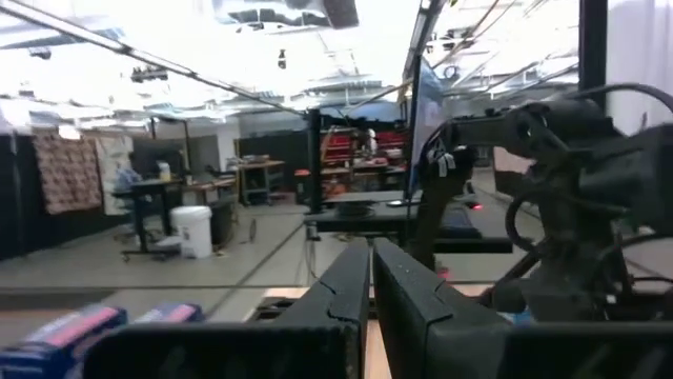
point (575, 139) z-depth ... 1.0 feet
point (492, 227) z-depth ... 4.1 feet
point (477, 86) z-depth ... 16.5 feet
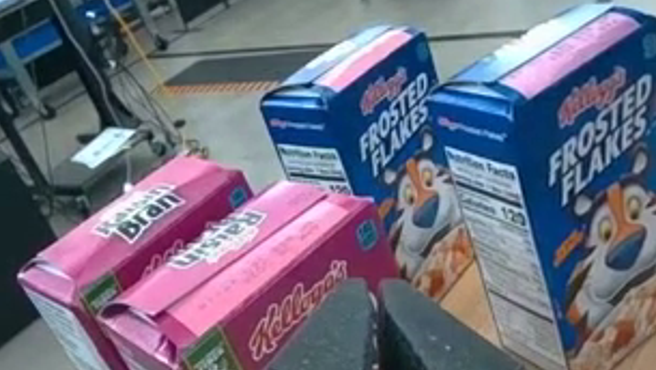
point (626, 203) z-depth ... 0.8 feet
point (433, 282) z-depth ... 1.1 feet
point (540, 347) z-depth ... 0.9 feet
